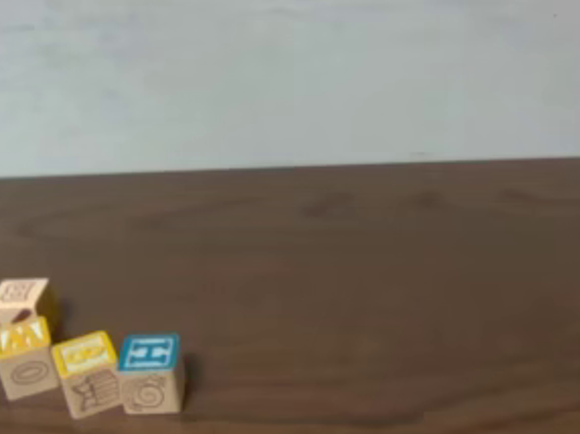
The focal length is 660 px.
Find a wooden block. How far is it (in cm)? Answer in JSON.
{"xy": [84, 355], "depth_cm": 34.1}
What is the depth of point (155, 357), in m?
0.34
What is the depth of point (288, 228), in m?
0.51
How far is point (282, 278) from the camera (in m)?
0.45
